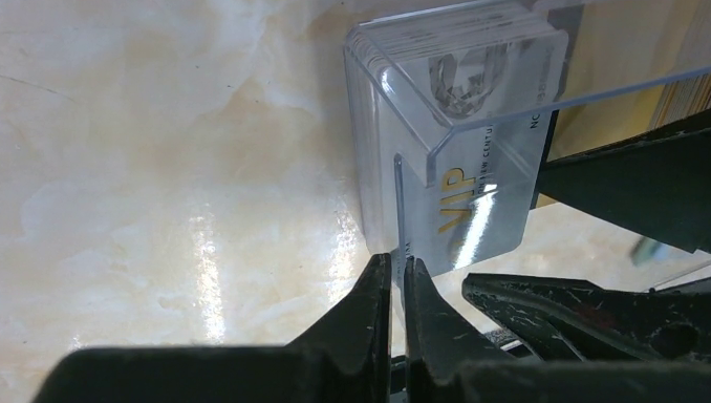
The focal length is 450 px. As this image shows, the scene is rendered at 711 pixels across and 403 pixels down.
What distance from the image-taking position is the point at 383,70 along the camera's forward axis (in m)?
0.114

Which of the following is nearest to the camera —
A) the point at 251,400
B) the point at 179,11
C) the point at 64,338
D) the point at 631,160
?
the point at 251,400

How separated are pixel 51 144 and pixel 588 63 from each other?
16.3cm

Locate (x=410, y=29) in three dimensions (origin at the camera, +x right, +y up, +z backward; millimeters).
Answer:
(15, 47, -125)

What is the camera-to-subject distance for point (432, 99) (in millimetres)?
118

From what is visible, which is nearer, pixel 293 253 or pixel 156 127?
pixel 156 127

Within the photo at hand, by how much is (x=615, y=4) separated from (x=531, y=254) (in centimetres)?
13.0

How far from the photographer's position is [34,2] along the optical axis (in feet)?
0.347

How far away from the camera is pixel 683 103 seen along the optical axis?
166mm

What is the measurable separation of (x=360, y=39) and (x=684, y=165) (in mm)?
103

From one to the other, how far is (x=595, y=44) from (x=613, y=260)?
17.1 cm

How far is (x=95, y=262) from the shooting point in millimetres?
153

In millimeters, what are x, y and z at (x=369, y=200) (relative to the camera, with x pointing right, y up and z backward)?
(5, 0, -163)

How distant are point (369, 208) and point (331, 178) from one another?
1.8 centimetres

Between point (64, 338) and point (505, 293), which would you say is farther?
point (64, 338)

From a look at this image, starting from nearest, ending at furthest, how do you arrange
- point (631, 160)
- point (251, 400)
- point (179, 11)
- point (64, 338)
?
point (251, 400) < point (179, 11) < point (631, 160) < point (64, 338)

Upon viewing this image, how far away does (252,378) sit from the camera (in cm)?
3.3

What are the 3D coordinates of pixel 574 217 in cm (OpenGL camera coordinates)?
(11.3, -0.8, -22.5)

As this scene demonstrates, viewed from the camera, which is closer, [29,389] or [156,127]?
[156,127]

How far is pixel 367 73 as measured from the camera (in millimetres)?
118

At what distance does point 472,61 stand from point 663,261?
26.1cm

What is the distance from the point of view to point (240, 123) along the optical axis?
13.8 centimetres

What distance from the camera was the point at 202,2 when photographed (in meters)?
0.115
